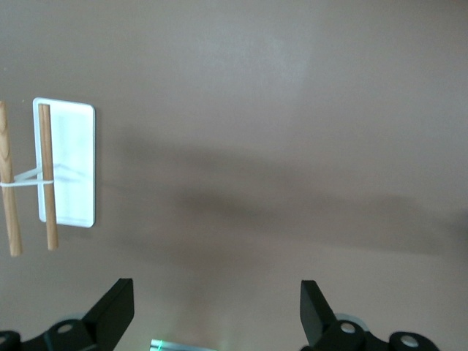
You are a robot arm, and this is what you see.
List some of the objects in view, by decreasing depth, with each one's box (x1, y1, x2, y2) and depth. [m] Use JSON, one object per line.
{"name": "white rectangular board", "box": [33, 97, 96, 227], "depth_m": 0.511}
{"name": "wooden stick", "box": [39, 104, 58, 250], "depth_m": 0.406}
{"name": "wooden stick", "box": [0, 101, 23, 257], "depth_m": 0.404}

